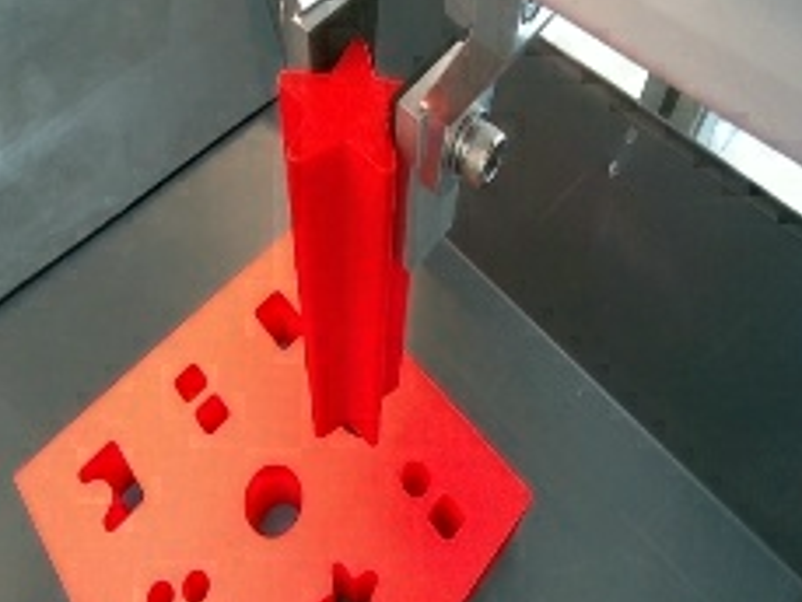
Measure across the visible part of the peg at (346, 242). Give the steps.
True span: about 2.6 cm
Edge pixels: (296, 245), (401, 239)
Span in the image = sqrt((401 - 296)^2 + (245 - 239)^2) = 105 px
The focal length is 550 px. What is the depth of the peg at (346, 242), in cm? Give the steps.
Depth = focal length * true span / span in the image = 550 * 2.6 / 105 = 13.6 cm
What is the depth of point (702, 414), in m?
0.363
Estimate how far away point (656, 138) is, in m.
0.302
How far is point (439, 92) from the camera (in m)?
0.113
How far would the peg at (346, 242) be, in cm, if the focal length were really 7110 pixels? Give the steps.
Depth = focal length * true span / span in the image = 7110 * 2.6 / 105 = 176.1 cm
